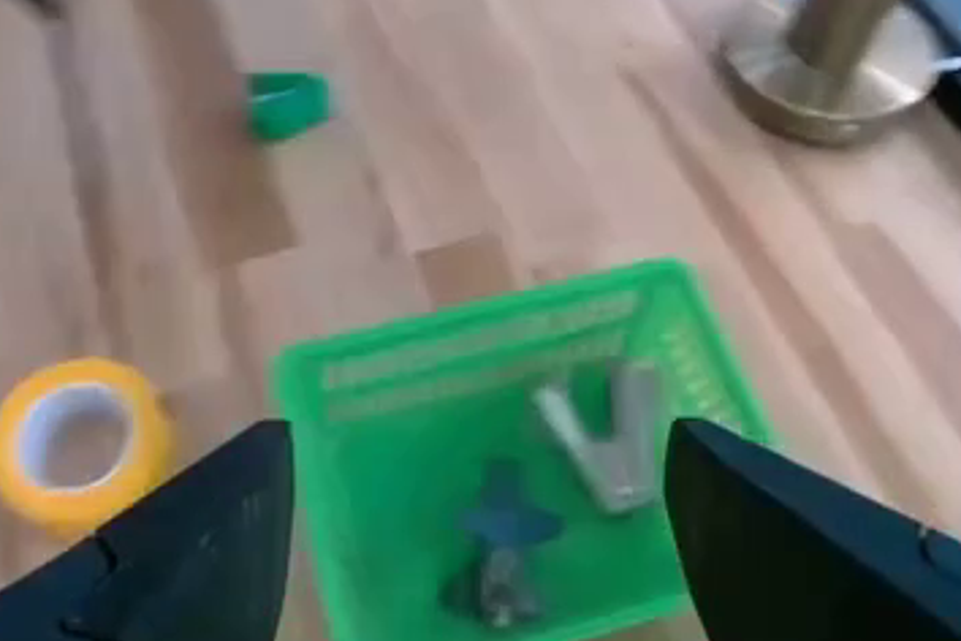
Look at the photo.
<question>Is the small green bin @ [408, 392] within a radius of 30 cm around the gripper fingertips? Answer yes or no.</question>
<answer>yes</answer>
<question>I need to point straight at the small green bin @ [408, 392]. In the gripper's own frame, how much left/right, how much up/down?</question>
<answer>left by 1.2 cm, then down by 8.9 cm</answer>
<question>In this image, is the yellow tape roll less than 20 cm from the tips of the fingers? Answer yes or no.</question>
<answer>no</answer>
